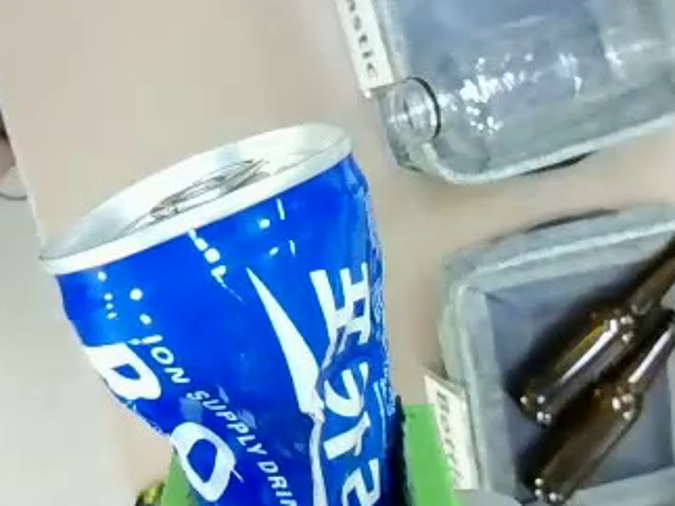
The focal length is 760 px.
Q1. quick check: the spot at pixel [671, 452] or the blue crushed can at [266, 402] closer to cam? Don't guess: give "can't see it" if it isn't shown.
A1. blue crushed can at [266, 402]

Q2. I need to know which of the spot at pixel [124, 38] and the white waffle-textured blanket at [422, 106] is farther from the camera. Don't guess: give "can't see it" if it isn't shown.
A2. can't see it

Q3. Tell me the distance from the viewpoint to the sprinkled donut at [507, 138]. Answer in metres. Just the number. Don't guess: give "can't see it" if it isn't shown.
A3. can't see it

